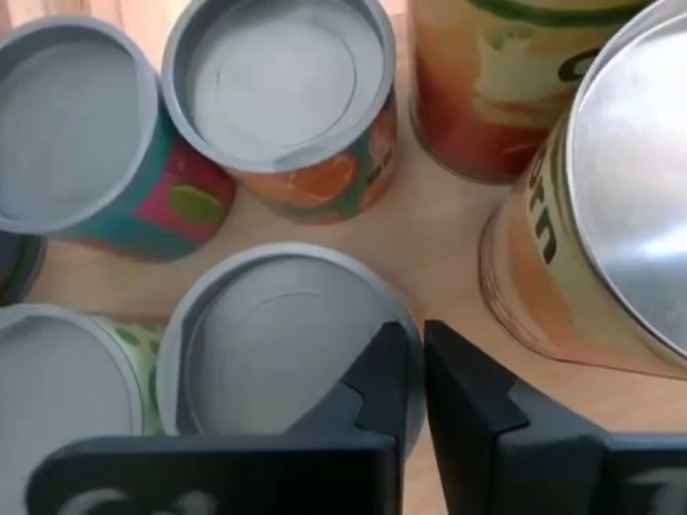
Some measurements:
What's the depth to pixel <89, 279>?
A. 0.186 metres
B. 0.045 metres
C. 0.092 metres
A

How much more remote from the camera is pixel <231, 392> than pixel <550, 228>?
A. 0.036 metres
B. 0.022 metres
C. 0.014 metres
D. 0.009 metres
A

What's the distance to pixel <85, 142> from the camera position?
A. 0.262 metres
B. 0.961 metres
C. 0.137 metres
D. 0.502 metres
C

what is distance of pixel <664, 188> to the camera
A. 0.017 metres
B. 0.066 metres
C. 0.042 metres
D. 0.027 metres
B

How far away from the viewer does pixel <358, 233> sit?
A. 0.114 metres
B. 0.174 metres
B

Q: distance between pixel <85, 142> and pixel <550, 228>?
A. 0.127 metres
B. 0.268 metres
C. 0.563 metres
A

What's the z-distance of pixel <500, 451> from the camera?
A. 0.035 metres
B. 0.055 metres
B

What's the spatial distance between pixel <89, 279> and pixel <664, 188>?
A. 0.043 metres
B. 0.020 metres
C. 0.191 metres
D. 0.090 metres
C

